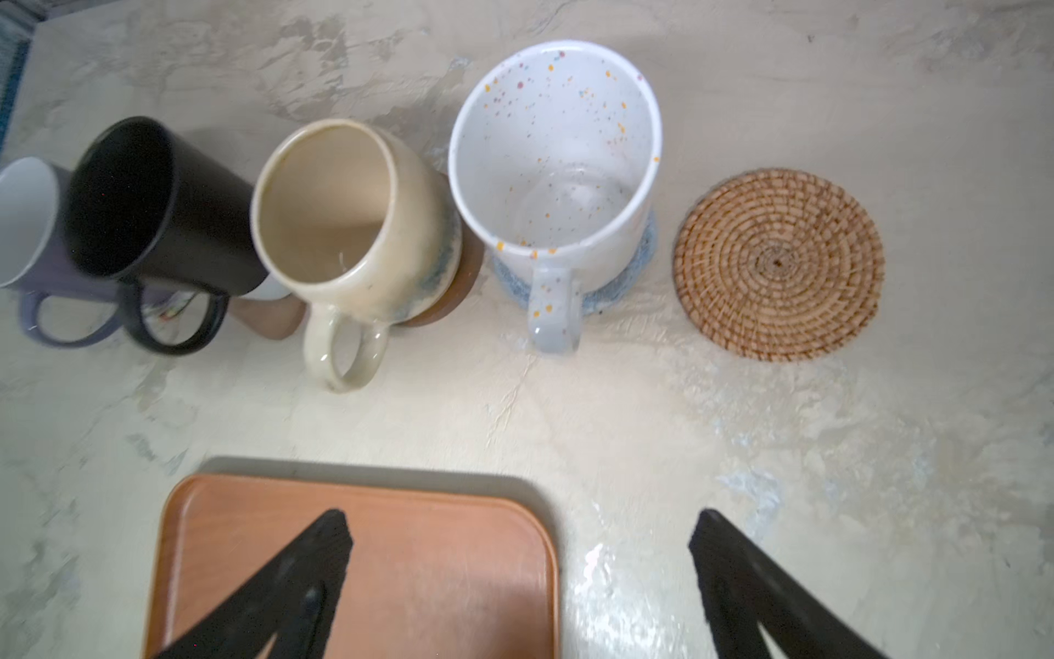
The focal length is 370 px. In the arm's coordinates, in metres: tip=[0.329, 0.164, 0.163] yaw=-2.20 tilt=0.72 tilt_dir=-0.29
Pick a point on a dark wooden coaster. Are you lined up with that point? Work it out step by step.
Dark wooden coaster: pixel (463, 289)
Going straight down, the gripper lands at: (581, 459)
Error right in the image ≈ -0.075 m
Error up in the image ≈ 0.104 m
Image right, in the arm's axes = (cos(yaw), sin(yaw)) = (cos(-2.20), sin(-2.20)) = (-0.589, -0.808)
Image up, in the arm's axes = (-sin(yaw), cos(yaw)) = (0.808, -0.589)
Move = error right × image right + error up × image up = -0.075 × (-0.589, -0.808) + 0.104 × (0.808, -0.589) = (0.128, -0.001) m
Goal = tip + move = (0.329, 0.164) + (0.128, -0.001) = (0.457, 0.163) m
Length of the move = √(0.128² + (-0.001)²) = 0.128 m
Lined up (within 0.02 m)? 0.128 ≥ 0.02, so no
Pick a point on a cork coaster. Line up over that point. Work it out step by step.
Cork coaster: pixel (273, 323)
Going straight down, the gripper lands at: (581, 459)
Error right in the image ≈ -0.239 m
Error up in the image ≈ 0.092 m
Image right, in the arm's axes = (cos(yaw), sin(yaw)) = (cos(-2.20), sin(-2.20)) = (-0.589, -0.808)
Image up, in the arm's axes = (-sin(yaw), cos(yaw)) = (0.808, -0.589)
Move = error right × image right + error up × image up = -0.239 × (-0.589, -0.808) + 0.092 × (0.808, -0.589) = (0.215, 0.139) m
Goal = tip + move = (0.329, 0.164) + (0.215, 0.139) = (0.544, 0.303) m
Length of the move = √(0.215² + 0.139²) = 0.256 m
Lined up before the move (within 0.02 m)? 0.256 ≥ 0.02, so no
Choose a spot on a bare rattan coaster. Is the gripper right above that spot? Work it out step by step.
Bare rattan coaster: pixel (778, 264)
Going straight down, the gripper lands at: (581, 459)
Error right in the image ≈ 0.118 m
Error up in the image ≈ 0.105 m
Image right, in the arm's axes = (cos(yaw), sin(yaw)) = (cos(-2.20), sin(-2.20)) = (-0.589, -0.808)
Image up, in the arm's axes = (-sin(yaw), cos(yaw)) = (0.808, -0.589)
Move = error right × image right + error up × image up = 0.118 × (-0.589, -0.808) + 0.105 × (0.808, -0.589) = (0.015, -0.157) m
Goal = tip + move = (0.329, 0.164) + (0.015, -0.157) = (0.344, 0.007) m
Length of the move = √(0.015² + (-0.157)²) = 0.158 m
Lined up (within 0.02 m)? 0.158 ≥ 0.02, so no
